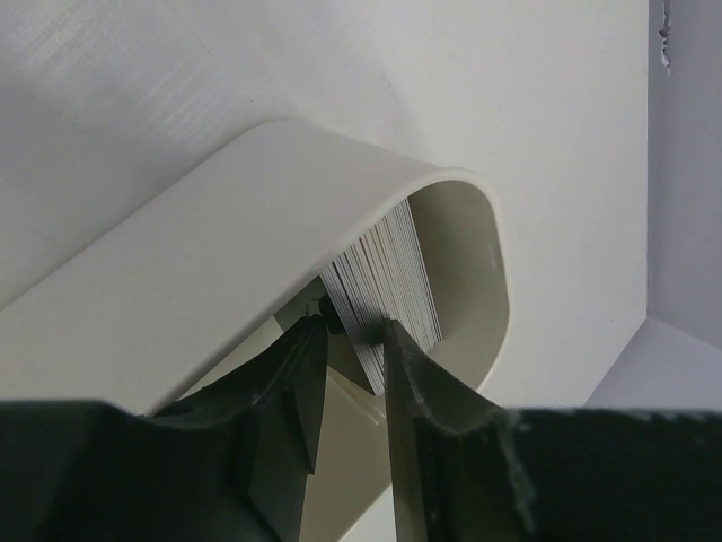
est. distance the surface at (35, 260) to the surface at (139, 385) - 2.7 in.
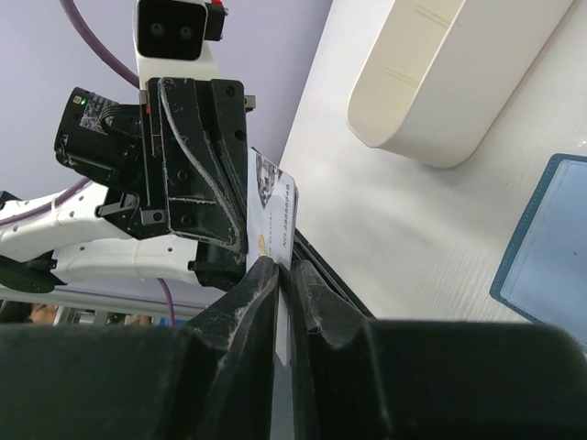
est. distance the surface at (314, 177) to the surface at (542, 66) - 13.8 in.
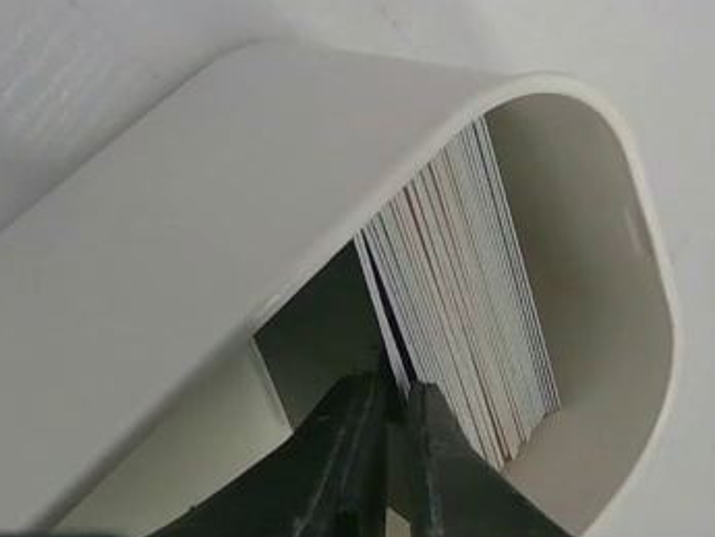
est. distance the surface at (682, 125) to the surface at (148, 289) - 9.0 in.
